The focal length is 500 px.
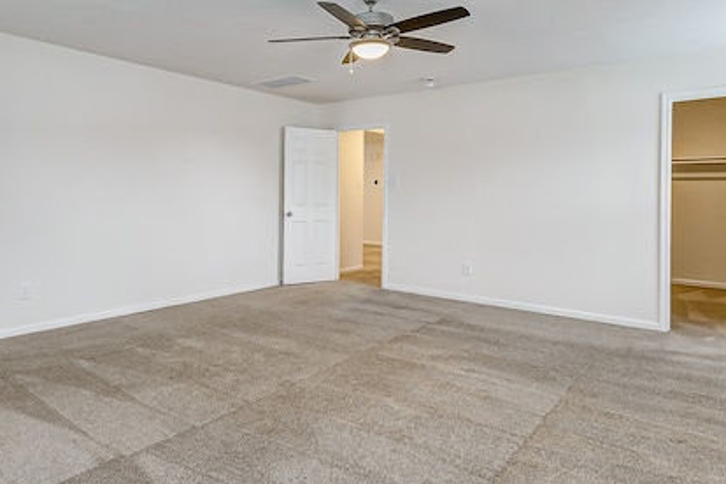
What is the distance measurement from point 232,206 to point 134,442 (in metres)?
3.77

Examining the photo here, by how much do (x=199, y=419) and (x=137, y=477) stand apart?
56 centimetres

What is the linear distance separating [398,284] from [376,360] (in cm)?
267

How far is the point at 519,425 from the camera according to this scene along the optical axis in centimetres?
285

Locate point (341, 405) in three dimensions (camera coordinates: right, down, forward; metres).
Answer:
(-0.14, 0.95, 2.97)

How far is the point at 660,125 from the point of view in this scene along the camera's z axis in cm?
469

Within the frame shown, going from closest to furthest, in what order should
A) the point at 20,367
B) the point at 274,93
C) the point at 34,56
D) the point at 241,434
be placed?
the point at 241,434
the point at 20,367
the point at 34,56
the point at 274,93

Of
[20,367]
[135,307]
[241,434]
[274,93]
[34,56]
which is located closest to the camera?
[241,434]

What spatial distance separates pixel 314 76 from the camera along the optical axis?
519 centimetres

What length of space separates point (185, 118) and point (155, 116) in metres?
0.37

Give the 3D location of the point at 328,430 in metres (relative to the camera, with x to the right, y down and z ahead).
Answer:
(-0.19, 0.97, 2.66)

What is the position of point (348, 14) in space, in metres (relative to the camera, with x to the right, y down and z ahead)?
(-0.09, -1.30, 2.74)

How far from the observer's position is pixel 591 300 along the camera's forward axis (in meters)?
5.18

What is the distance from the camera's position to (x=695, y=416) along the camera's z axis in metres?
3.06

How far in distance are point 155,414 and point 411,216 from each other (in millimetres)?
4125

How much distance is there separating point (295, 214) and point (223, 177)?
1.21 m

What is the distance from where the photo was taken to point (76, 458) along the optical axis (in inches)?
89.1

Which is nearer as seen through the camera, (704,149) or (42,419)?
(42,419)

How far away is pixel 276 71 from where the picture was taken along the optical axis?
4958 millimetres

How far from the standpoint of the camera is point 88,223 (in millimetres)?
4458

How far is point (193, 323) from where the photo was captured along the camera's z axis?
4560 mm

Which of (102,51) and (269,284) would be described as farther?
(269,284)

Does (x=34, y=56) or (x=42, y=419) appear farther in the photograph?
(x=34, y=56)
